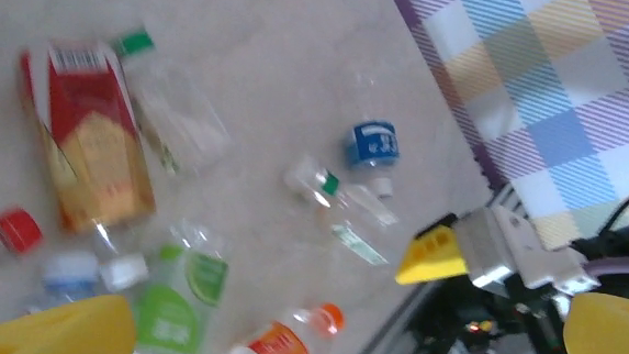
| lateral correction for the white cap seen at x=125, y=270 (centimeters; count left as positive) | 15.9 |
| the white cap seen at x=125, y=270 along-axis offset from the fingertips (centimeters) | 17.4 |
